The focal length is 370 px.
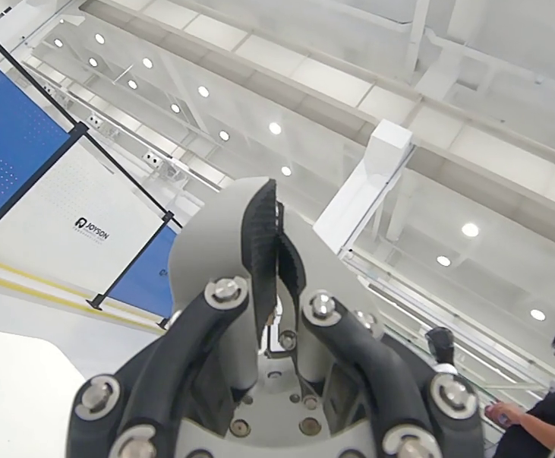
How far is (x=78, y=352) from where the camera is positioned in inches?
93.91

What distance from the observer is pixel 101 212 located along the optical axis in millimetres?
3026

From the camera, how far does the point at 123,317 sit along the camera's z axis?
391.6 cm

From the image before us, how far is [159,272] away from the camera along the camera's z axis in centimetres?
419.5

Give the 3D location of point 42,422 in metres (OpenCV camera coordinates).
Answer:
(-0.320, 0.264, 0.495)

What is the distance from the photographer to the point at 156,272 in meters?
4.152

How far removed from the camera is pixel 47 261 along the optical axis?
9.374ft

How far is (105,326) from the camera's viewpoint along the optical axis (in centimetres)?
322.6

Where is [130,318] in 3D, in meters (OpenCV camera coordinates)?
(-1.620, 0.989, 4.074)

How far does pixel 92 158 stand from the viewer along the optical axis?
2.664m

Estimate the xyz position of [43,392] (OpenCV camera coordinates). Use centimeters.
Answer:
(-35.9, 25.1, 56.0)

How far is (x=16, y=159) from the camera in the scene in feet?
7.279
